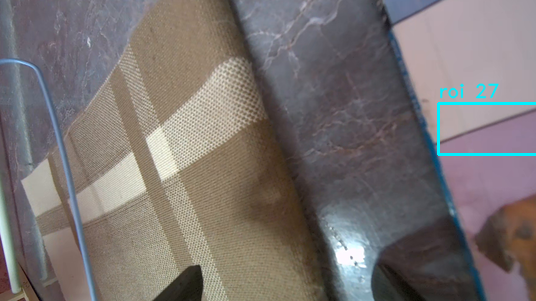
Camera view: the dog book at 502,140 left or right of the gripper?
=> right
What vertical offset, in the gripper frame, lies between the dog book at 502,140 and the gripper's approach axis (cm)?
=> up by 7 centimeters
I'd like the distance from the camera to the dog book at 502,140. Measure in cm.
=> 6 centimeters
